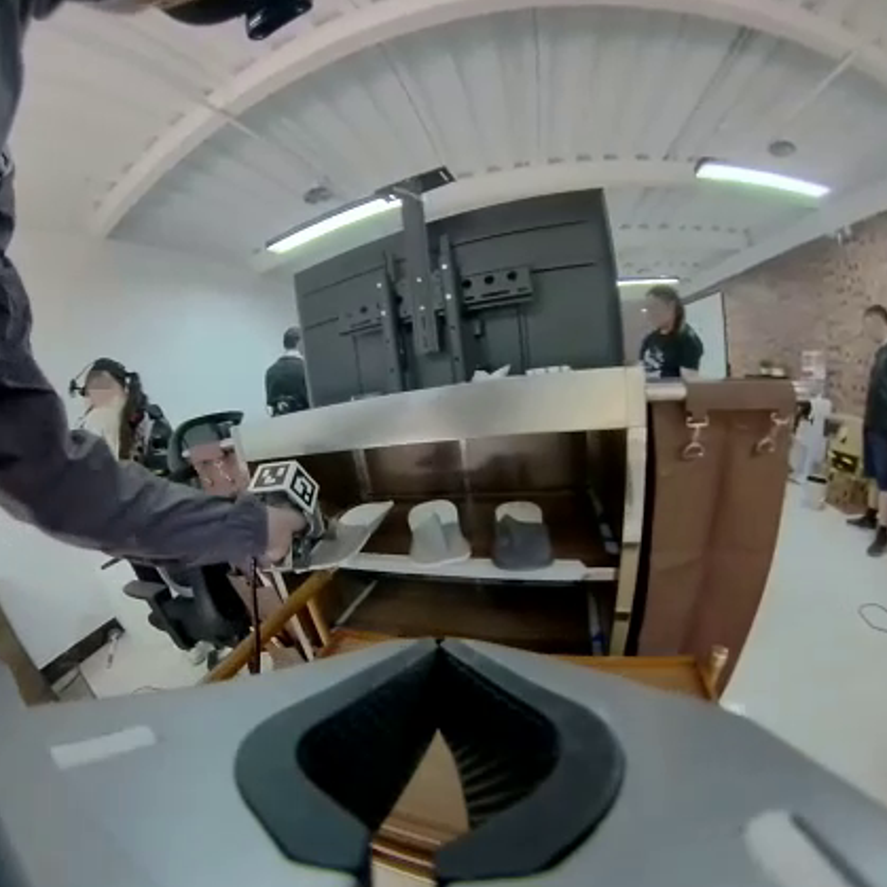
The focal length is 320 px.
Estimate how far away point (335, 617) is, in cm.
92.0
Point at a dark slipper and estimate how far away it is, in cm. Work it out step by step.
Location: (523, 536)
Opposite edges: (494, 536), (549, 536)
Size in pixels = 549 - 494 = 55 px
Physical size: about 9.7 cm
Distance = focal length * physical size / size in pixels = 320 * 9.7 / 55 = 56.4 cm
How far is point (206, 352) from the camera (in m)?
2.238
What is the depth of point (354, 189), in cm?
203.5
